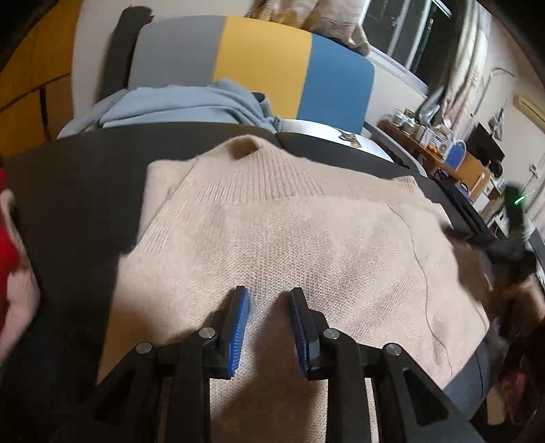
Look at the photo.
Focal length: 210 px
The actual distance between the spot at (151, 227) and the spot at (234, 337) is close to 9.4 cm.
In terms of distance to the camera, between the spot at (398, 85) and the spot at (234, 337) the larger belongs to the spot at (398, 85).
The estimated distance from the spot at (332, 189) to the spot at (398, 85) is 154.0 cm.
